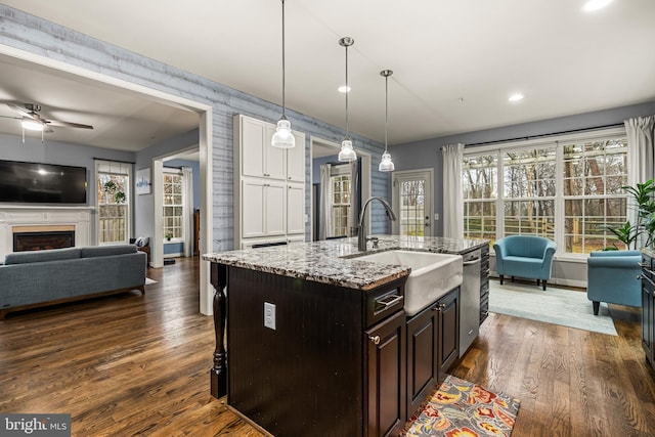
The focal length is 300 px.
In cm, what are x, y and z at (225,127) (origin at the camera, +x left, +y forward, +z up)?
(119, 355, 106)

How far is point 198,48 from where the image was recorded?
2762 millimetres

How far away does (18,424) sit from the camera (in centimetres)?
166

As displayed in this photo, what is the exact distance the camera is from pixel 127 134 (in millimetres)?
5734

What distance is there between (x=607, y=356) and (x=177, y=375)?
3330 millimetres

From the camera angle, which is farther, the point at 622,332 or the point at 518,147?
the point at 518,147

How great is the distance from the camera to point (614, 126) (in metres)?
4.33

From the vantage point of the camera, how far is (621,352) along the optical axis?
8.23 ft

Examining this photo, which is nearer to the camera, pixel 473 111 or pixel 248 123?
pixel 248 123

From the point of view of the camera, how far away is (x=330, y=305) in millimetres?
1297

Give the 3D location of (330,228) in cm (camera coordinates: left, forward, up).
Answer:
(-6, 750, -25)

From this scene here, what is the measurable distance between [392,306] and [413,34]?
2314 mm

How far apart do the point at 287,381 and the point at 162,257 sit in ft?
20.2

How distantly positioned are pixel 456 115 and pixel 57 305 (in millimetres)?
6039

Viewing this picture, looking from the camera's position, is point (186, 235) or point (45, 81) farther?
point (186, 235)

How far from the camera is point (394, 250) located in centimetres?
246

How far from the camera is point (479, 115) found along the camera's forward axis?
4.67 metres

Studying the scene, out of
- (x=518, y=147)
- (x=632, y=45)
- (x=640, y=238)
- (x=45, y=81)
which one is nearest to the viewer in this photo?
(x=632, y=45)

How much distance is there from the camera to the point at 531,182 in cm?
514

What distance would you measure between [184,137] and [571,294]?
6.70 metres

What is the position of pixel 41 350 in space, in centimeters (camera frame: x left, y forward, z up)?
(239, 255, -110)

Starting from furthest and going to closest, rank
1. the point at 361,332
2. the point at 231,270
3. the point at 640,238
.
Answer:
the point at 640,238
the point at 231,270
the point at 361,332

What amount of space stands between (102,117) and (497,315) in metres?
6.24
